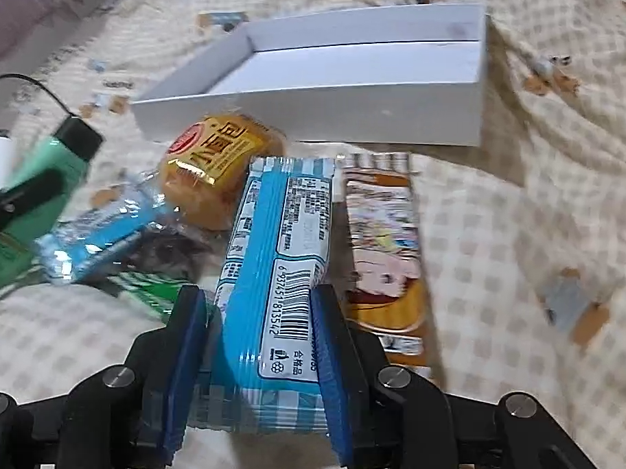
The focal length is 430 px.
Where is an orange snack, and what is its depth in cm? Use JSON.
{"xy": [202, 175], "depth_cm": 20.4}
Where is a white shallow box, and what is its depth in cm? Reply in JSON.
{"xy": [278, 64], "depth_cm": 42.6}
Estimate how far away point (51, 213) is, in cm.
24.9
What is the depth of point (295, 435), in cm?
12.0
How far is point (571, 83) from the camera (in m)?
0.252
